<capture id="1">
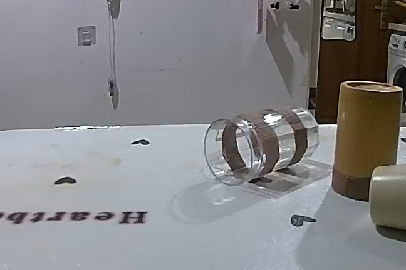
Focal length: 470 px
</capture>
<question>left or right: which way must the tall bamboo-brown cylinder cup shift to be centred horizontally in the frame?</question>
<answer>left</answer>
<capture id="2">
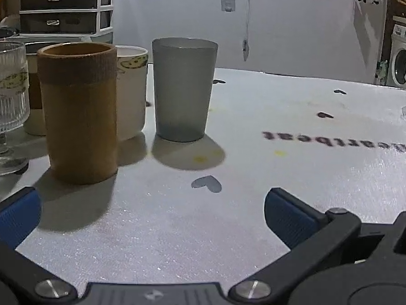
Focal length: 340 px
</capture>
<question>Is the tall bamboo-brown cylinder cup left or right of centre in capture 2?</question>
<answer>left</answer>
